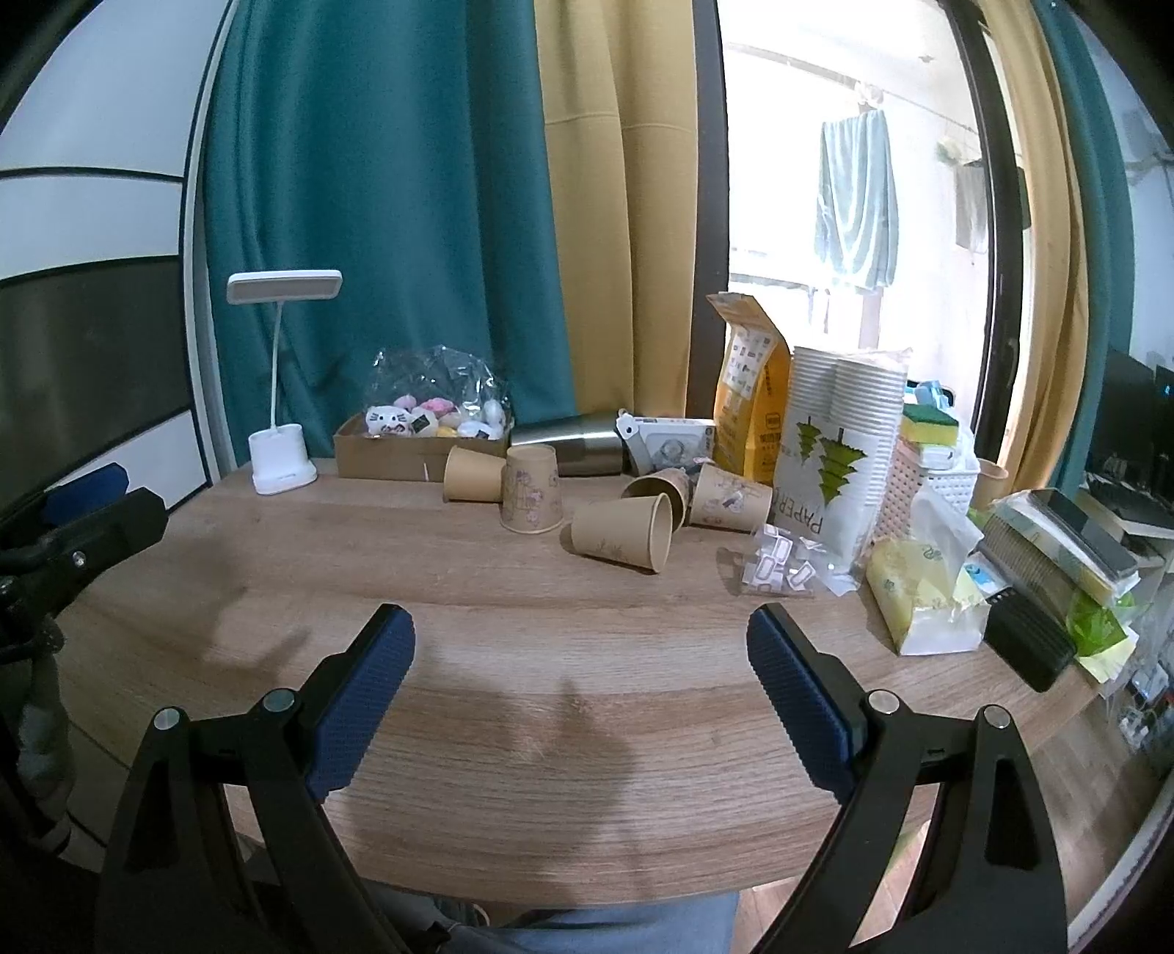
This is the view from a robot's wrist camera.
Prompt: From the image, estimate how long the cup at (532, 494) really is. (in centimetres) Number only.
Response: 9.8

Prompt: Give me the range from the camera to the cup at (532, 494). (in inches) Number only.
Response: 19.1

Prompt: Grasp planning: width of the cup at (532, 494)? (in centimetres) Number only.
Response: 6.4

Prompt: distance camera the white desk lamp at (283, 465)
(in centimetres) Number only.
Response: 57.8

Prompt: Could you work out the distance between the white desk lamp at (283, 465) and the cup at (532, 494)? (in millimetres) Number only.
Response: 410

